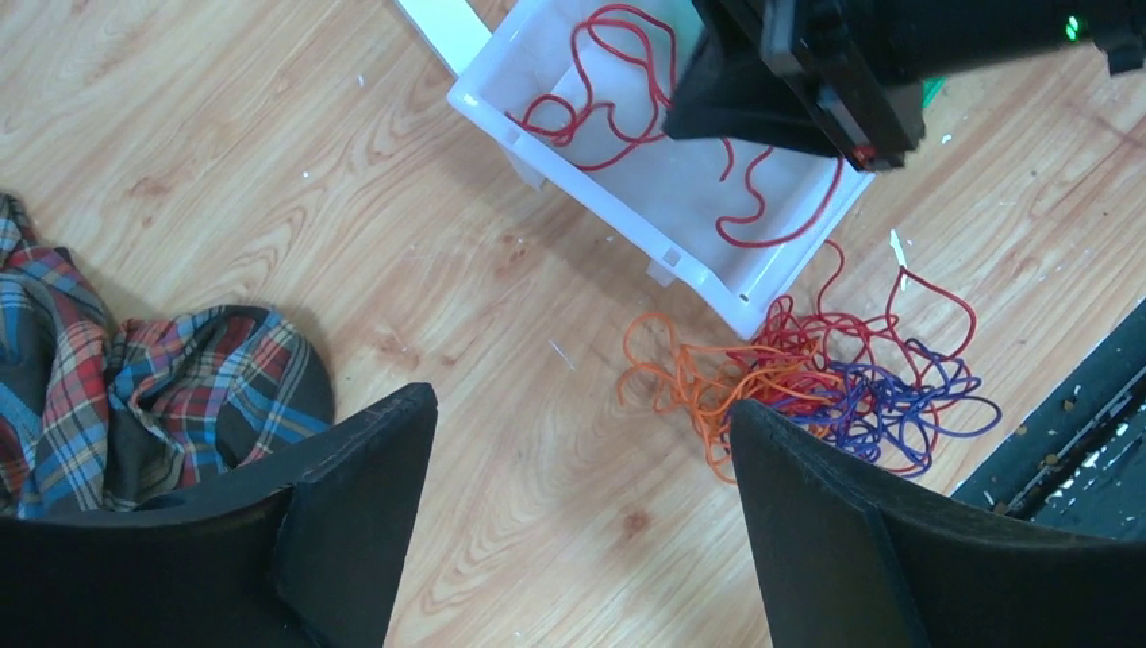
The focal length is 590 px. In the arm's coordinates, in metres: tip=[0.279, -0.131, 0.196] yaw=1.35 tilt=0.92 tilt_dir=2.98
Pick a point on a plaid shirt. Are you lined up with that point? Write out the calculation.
Plaid shirt: at (141, 408)
Going straight down, the gripper lands at: (611, 376)
Gap right in the image: about -0.247 m
Gap up in the image: about -0.021 m
Image right, in the arm's axes = (cos(yaw), sin(yaw)) = (cos(1.35), sin(1.35)) = (0.219, 0.976)
Image up, in the arm's axes = (-sin(yaw), cos(yaw)) = (-0.976, 0.219)
Move = gap right * image right + gap up * image up = -0.247 * (0.219, 0.976) + (-0.021) * (-0.976, 0.219) = (-0.034, -0.246) m
Goal = tip + move = (0.279, -0.131) + (-0.034, -0.246) = (0.245, -0.377) m
Length of the move = sqrt((-0.034)^2 + (-0.246)^2) = 0.248 m
Lined up (within 0.02 m)? 0.248 >= 0.02, so no
